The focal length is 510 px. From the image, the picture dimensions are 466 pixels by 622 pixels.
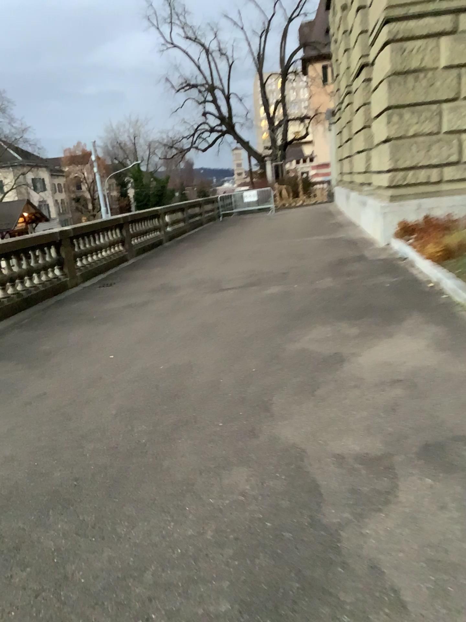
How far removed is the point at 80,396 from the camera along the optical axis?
3.88 meters

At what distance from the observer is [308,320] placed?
192 inches

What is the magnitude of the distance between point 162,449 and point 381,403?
1329mm

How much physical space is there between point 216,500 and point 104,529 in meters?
0.51

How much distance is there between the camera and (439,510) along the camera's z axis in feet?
6.98

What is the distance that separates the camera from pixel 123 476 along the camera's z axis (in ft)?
8.81

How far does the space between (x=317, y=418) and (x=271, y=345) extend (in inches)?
55.1

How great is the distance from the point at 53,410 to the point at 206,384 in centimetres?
111

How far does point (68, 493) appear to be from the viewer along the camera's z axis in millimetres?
2605

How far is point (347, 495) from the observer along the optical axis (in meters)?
2.30

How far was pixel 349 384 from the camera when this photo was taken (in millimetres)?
3439

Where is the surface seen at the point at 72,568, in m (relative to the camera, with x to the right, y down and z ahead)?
(-0.65, 1.07, 2.09)

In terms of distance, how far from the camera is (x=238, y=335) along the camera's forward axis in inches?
189

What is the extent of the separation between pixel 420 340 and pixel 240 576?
2.61 metres

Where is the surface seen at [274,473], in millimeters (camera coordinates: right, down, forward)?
(210, 839, 2541)

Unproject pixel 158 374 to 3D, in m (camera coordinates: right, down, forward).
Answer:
(-0.59, 0.56, 4.10)

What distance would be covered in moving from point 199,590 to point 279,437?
3.61ft

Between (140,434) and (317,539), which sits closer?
(317,539)

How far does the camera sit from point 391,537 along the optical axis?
202 cm
